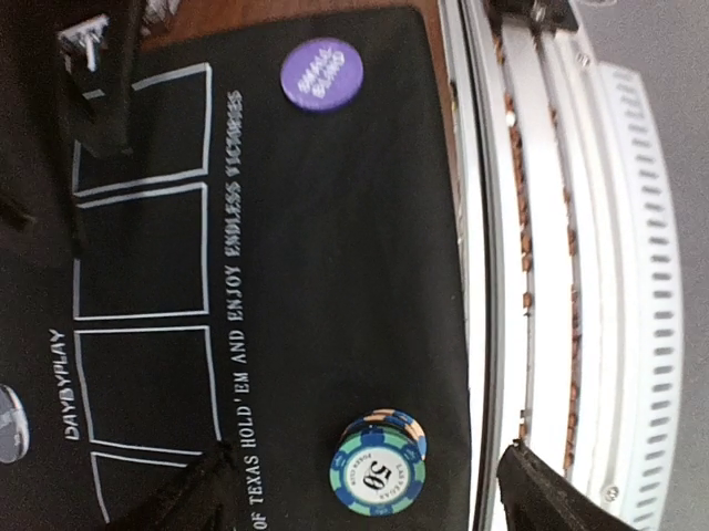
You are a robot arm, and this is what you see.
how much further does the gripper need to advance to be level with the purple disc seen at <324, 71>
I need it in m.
approximately 0.157 m
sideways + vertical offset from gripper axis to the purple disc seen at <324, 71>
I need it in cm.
2.7 cm left and 11.3 cm up
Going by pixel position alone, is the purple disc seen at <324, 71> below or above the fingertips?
above
